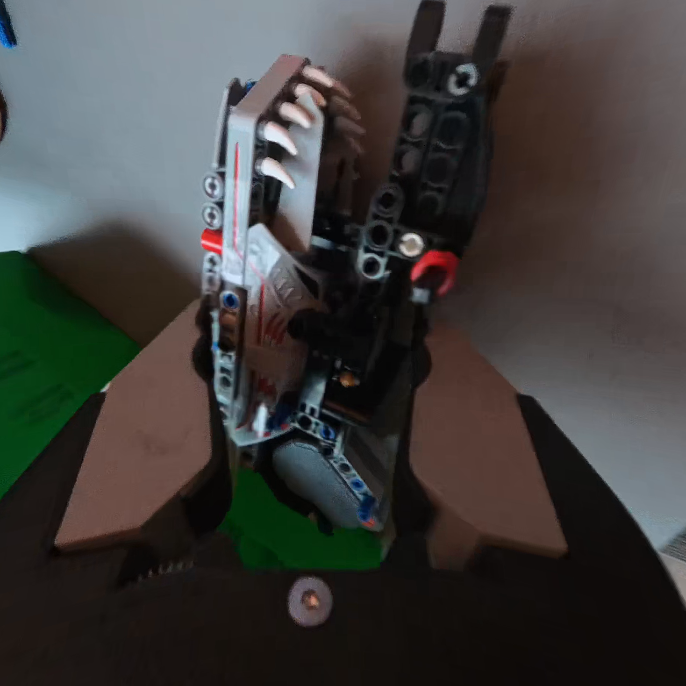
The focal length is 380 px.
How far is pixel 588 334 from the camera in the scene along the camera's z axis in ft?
0.50

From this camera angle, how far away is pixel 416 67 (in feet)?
0.28

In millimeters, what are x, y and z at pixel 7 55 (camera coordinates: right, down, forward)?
(-145, -124, 149)

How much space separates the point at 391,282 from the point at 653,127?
3.80 inches

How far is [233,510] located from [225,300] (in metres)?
0.10

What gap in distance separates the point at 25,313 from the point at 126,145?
0.09m

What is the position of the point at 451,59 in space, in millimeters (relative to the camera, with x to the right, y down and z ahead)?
(22, -60, 81)

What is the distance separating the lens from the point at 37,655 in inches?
1.69

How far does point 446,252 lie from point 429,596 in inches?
2.70

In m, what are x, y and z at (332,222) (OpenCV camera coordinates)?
(-0.004, -0.036, 0.110)

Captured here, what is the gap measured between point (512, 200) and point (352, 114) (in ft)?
0.21

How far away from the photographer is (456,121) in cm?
8.5

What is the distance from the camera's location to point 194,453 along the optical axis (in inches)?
2.86

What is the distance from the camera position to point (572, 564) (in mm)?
61

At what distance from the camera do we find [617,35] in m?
0.11

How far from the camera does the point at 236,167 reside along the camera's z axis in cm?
9.4

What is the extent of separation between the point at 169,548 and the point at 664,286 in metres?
0.17

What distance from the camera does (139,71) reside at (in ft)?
0.47
